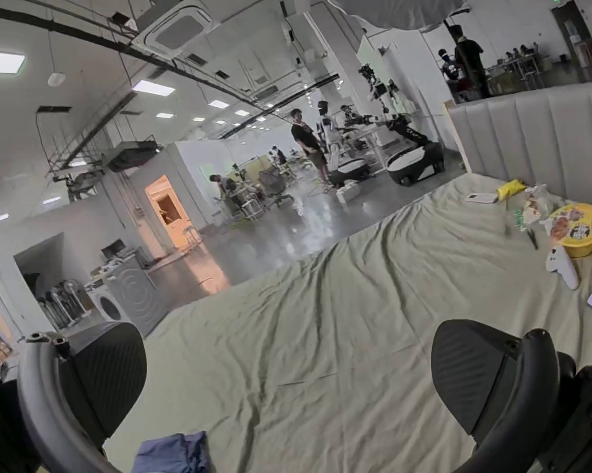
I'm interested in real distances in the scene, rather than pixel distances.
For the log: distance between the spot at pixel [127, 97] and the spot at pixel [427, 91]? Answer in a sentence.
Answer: The distance is about 18.4 ft.
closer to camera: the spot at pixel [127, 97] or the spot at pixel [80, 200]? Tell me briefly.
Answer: Going with the spot at pixel [127, 97].
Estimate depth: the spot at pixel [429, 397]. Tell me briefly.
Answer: Close to 1.3 ft.
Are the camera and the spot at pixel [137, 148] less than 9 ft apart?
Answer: no
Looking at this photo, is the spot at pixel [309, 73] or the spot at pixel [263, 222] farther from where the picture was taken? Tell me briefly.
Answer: Looks like the spot at pixel [309, 73].
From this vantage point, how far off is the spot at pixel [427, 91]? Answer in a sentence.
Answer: The spot at pixel [427, 91] sits about 8.6 ft away.
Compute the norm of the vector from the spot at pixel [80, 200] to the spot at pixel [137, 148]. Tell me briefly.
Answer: 8.7 ft or so.
